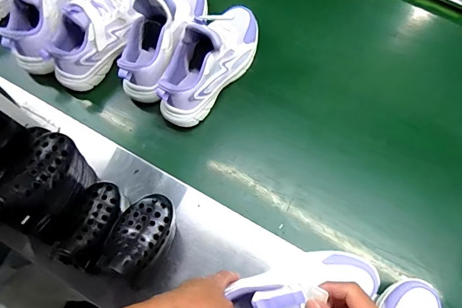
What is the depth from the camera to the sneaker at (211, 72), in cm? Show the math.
Edges: (239, 6), (178, 126)
Actual size across the line of sight ≈ 23.6 cm
Apparent size = √((239 - 178)² + (126 - 6)²) = 135 px
Focal length ≈ 370 px
Depth = focal length × actual size / apparent size = 370 × 23.6 / 135 = 64.7 cm
